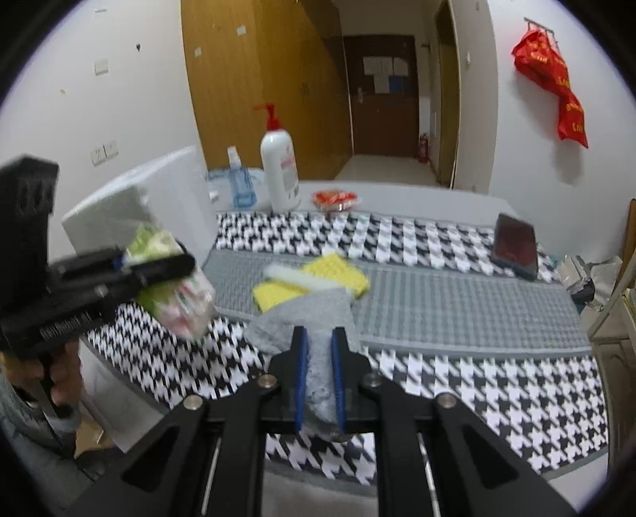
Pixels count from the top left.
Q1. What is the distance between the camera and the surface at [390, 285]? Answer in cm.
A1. 26.2 cm or so.

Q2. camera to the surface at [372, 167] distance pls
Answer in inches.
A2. Its depth is about 119.4 in.

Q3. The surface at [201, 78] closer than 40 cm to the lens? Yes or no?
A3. No

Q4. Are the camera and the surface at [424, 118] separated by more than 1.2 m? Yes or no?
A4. Yes

